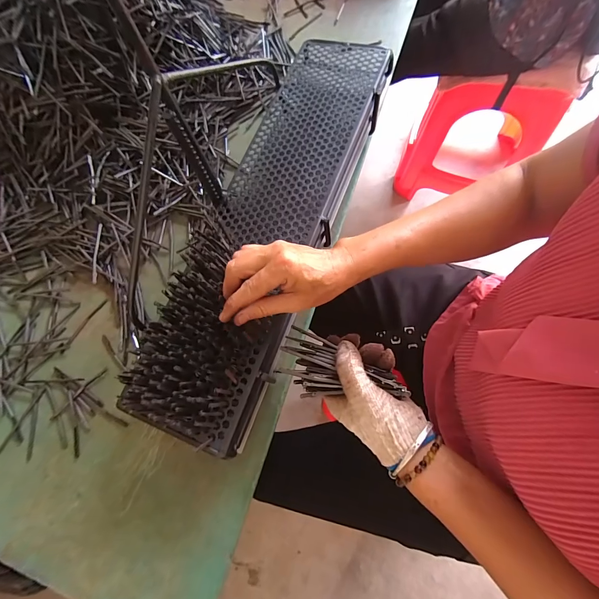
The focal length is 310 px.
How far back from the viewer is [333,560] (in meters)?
0.854

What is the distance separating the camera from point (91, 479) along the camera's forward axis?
40.0cm

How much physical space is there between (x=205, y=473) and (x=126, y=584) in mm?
140

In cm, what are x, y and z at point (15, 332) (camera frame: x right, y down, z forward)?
(-43.7, 5.0, 47.8)

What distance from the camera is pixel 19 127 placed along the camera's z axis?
521 mm

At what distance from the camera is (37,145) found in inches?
21.00

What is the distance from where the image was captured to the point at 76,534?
0.380 metres

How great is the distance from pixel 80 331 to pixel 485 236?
0.550m

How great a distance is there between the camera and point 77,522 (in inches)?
15.13

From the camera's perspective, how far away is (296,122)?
44.9 centimetres

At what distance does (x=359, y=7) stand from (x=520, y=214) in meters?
0.622

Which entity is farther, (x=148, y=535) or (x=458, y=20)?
(x=458, y=20)

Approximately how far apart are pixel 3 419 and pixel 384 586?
0.956 m

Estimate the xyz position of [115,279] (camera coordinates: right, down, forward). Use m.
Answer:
(-0.281, -0.031, 0.476)

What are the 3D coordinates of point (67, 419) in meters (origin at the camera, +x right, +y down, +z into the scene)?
(-0.317, 0.164, 0.426)

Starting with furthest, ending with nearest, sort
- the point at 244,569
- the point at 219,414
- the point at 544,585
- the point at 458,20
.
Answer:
the point at 244,569
the point at 458,20
the point at 219,414
the point at 544,585

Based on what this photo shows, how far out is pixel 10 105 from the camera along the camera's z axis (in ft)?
1.694

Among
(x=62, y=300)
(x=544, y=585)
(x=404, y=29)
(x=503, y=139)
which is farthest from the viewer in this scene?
(x=503, y=139)

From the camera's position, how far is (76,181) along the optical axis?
0.529 m

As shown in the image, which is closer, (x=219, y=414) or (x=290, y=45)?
(x=219, y=414)

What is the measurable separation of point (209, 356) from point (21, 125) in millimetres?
548

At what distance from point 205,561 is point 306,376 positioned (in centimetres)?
25.1

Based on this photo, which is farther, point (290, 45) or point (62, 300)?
point (290, 45)
